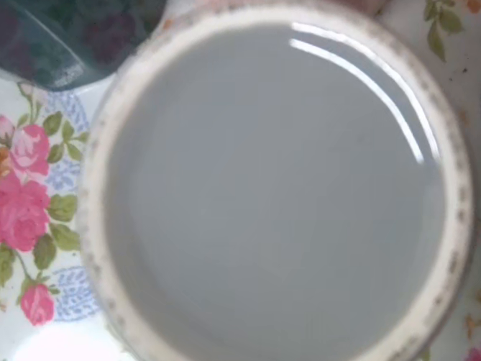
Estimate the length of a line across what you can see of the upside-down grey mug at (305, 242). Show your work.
Real size ≈ 5.2 cm
Endpoints: (90, 142), (450, 310)
Apparent size = sqrt((450 - 90)^2 + (310 - 142)^2) = 397 px
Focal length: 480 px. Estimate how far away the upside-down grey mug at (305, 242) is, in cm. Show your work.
Distance from the camera = focal length * real size / apparent size = 480 * 5.2 / 397 = 6.3 cm
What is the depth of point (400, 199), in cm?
6.5
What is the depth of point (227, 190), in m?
0.066
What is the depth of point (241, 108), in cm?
6.6
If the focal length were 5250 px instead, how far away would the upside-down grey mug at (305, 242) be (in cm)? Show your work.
Distance from the camera = focal length * real size / apparent size = 5250 * 5.2 / 397 = 68.8 cm
